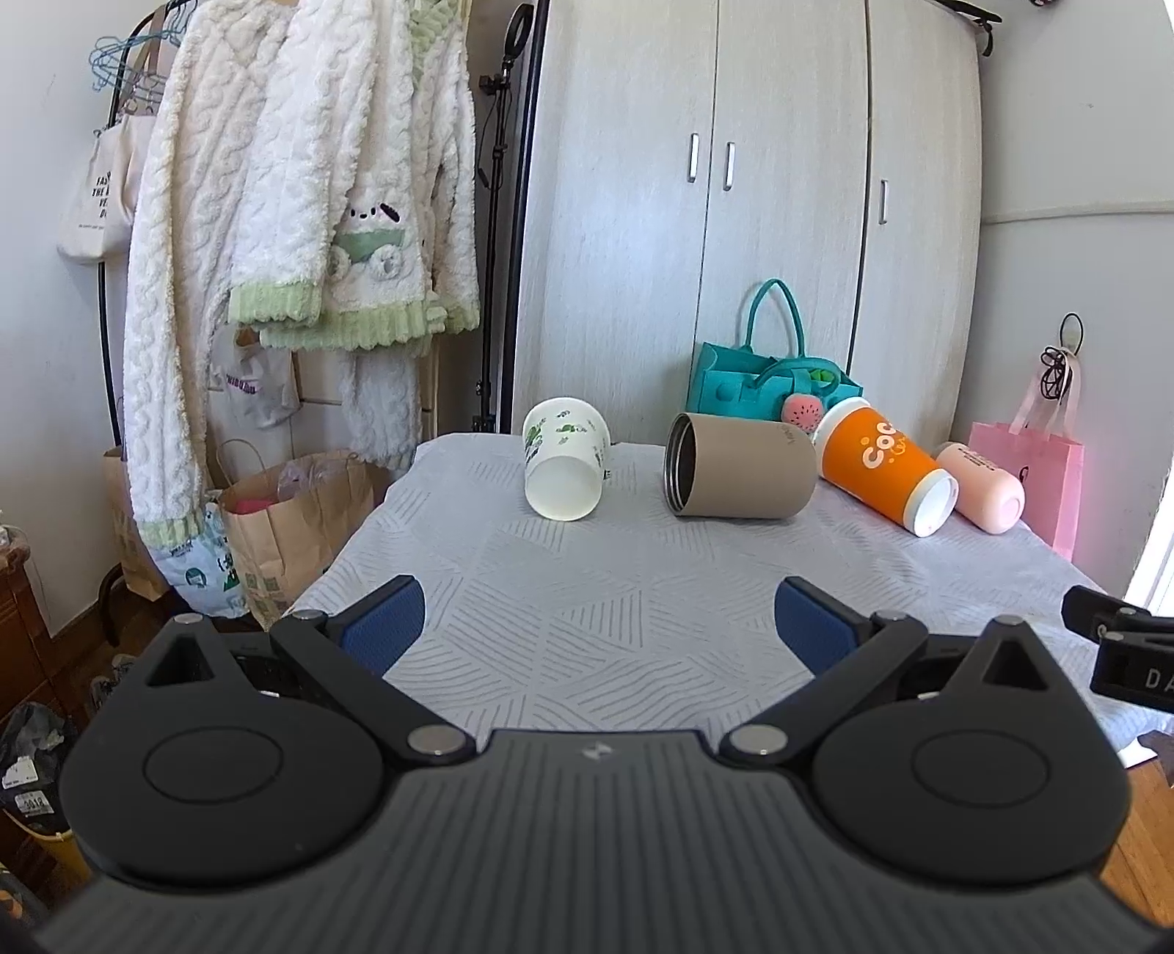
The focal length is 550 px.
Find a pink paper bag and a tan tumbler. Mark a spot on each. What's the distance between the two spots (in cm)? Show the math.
Pink paper bag: pixel (1045, 459), depth ≈ 74.5 cm
Tan tumbler: pixel (723, 465), depth ≈ 37.4 cm
Offset across the image ≈ 73.7 cm
Depth offset = 74.5 − 37.4 = 37.1 cm
Total distance = √(offset across the image² + depth offset²) = √(73.7² + 37.1²) = 82.5 cm
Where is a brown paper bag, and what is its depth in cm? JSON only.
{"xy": [283, 544], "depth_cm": 84.7}
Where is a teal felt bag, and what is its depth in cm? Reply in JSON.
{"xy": [735, 382], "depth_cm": 86.6}
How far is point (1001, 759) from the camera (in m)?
0.045
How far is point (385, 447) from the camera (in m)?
1.031
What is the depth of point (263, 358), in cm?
103.3
